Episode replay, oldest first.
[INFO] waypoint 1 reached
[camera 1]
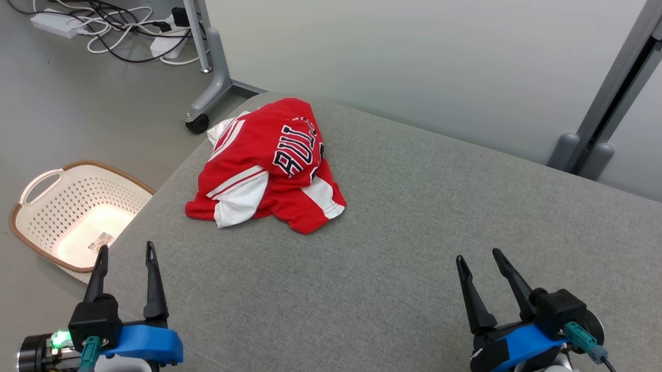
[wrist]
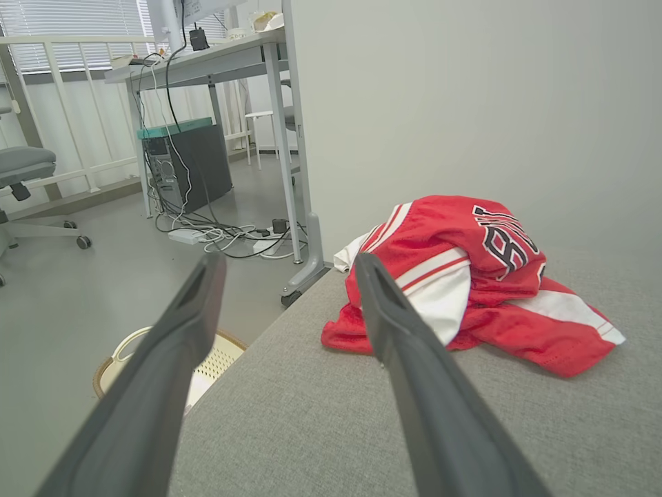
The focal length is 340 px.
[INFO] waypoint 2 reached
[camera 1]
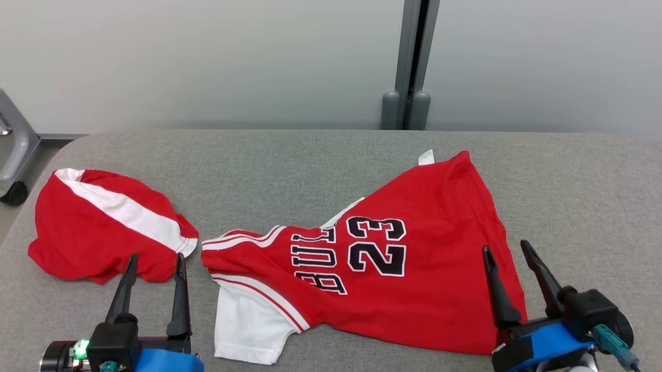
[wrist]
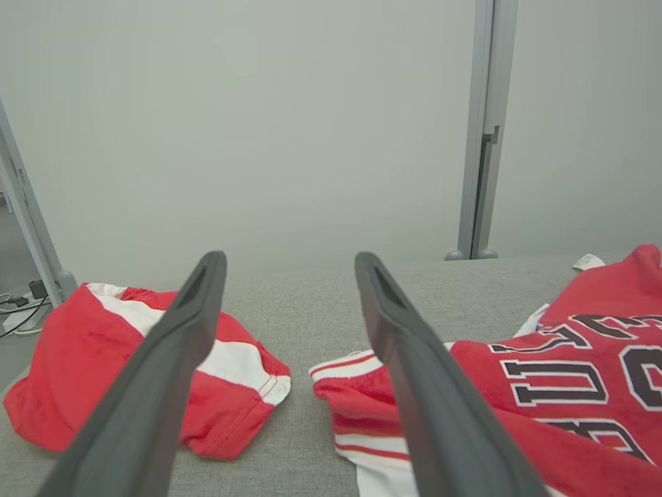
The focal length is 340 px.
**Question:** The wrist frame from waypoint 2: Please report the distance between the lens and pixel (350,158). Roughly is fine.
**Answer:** 27 inches.

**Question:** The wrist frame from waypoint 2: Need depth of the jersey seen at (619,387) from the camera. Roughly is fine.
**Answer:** 9 inches.

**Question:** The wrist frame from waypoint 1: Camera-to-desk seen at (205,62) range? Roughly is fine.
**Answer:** 46 inches.

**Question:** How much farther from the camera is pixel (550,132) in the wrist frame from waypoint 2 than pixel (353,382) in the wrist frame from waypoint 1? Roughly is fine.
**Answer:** 15 inches.

